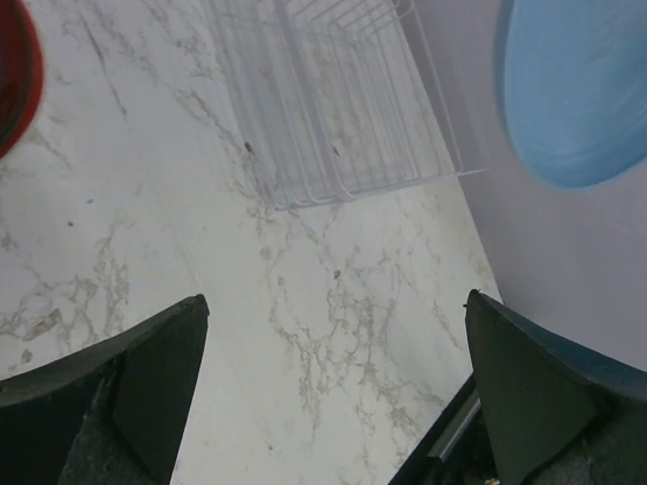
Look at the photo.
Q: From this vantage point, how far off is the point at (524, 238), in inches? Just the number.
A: 31.1
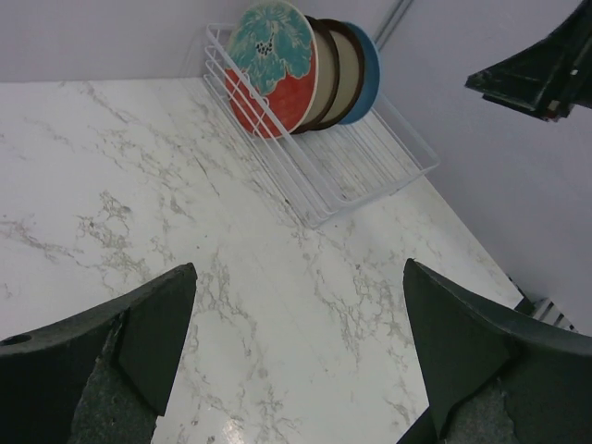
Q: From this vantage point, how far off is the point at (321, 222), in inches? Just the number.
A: 24.5
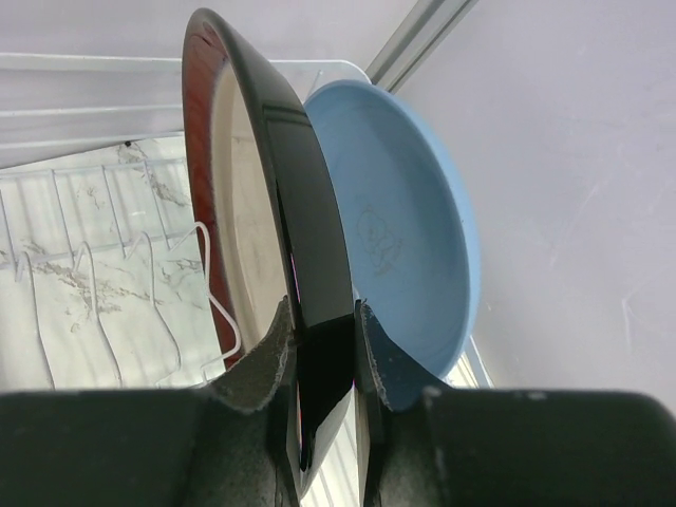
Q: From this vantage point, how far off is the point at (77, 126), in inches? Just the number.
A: 11.4
